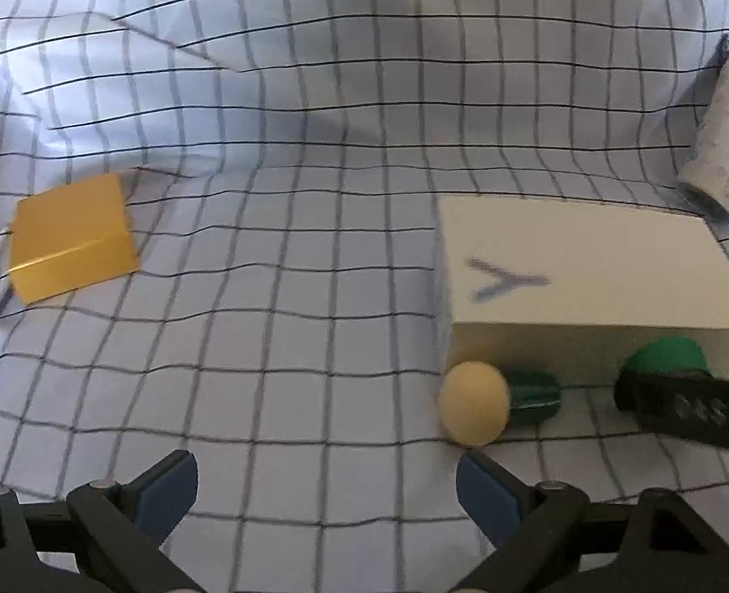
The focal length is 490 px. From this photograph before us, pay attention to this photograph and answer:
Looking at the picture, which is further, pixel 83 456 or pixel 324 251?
pixel 324 251

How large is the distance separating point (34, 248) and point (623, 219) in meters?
0.35

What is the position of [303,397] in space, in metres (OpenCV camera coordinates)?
(-0.029, 0.048, 0.229)

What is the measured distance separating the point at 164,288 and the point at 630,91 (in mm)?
401

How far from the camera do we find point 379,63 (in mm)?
356

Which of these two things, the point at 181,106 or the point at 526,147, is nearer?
the point at 181,106

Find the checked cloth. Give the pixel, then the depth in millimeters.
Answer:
(259,344), 250 millimeters

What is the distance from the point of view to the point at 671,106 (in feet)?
1.14

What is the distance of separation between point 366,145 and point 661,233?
245 millimetres

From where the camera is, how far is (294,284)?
28.2 centimetres

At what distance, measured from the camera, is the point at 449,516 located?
0.597ft

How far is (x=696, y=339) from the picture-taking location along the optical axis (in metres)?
0.20

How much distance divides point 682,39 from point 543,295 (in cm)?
31.7

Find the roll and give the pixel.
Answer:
[664,358]

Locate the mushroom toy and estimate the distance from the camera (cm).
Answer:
[494,401], 19.6 cm

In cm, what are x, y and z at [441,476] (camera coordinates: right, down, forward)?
(3.4, 7.6, 19.7)

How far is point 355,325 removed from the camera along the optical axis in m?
0.26

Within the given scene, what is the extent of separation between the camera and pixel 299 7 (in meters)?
0.32

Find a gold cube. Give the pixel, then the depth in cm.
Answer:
(73,246), 25.6 cm

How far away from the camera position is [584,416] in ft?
0.71

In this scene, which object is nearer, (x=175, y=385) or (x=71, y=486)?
(x=71, y=486)
